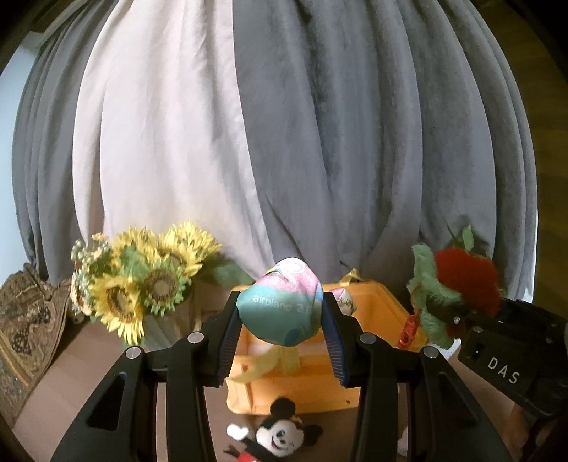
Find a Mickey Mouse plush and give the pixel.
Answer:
[280,434]

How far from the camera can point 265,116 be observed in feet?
1.185

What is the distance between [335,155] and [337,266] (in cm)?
22.0

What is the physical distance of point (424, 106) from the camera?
12.91 inches

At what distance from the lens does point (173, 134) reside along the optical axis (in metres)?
0.355

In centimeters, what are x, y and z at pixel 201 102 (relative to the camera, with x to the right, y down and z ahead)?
(-14.4, -25.0, 31.7)

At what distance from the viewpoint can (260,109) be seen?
0.363 metres

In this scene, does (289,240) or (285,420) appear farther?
(289,240)

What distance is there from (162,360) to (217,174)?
347 millimetres

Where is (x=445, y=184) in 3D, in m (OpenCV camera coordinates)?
(0.340, -0.119, 0.349)

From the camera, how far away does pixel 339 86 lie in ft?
0.992

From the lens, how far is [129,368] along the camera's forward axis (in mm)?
52

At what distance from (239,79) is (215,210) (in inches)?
11.40

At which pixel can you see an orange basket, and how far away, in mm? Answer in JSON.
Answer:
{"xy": [295, 384], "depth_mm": 247}

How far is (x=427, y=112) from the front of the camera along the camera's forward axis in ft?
1.081

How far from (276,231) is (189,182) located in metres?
0.216

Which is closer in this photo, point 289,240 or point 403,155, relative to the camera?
point 403,155

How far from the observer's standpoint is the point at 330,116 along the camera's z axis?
0.333 metres

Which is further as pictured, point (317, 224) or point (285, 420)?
point (317, 224)

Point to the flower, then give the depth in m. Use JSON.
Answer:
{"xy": [465, 284], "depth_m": 0.107}
